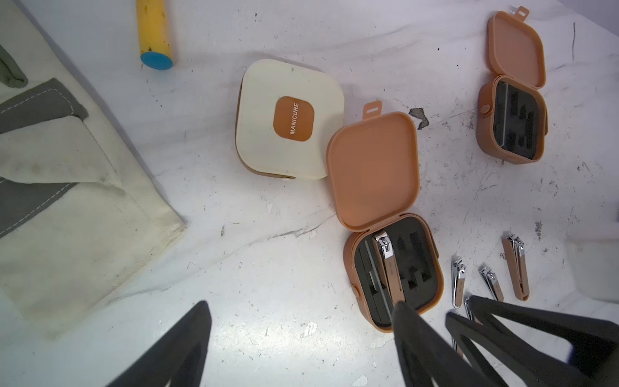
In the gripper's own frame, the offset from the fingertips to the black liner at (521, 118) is 0.322 m right, 0.031 m up and 0.272 m forward.
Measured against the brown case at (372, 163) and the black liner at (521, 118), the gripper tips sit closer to the brown case.
